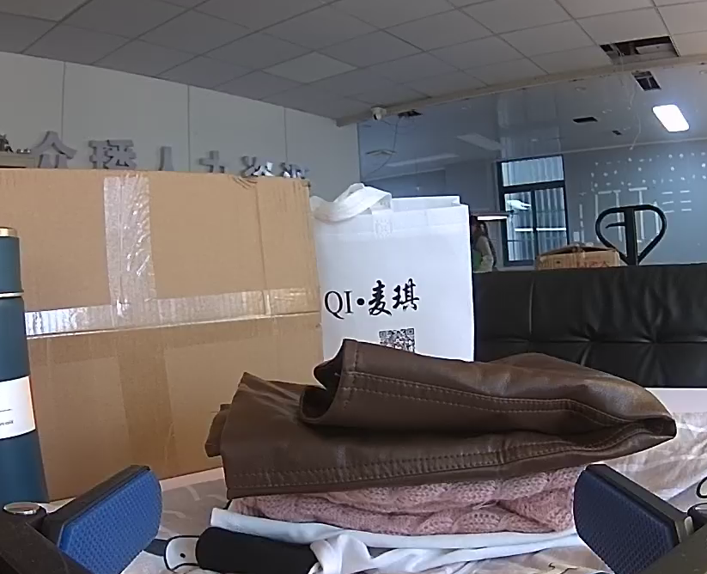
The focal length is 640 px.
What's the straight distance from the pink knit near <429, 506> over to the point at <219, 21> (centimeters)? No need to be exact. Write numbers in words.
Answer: Three hundred ninety-seven centimetres.
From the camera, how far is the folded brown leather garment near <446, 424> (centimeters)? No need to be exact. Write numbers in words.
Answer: Thirty-one centimetres.
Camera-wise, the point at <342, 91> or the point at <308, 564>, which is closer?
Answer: The point at <308, 564>.
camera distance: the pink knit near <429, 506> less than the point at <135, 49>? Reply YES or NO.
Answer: YES.
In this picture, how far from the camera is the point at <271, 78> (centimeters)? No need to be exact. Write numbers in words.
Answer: Four hundred eighty-five centimetres.
